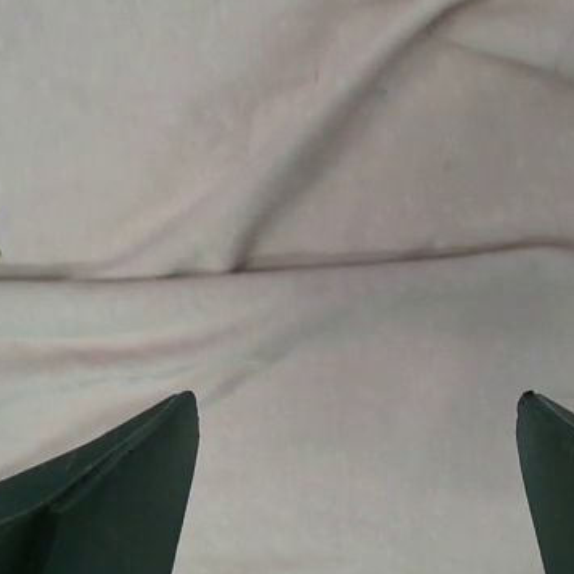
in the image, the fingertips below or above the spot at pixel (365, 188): below
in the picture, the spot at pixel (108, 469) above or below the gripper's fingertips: below
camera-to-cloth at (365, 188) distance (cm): 21
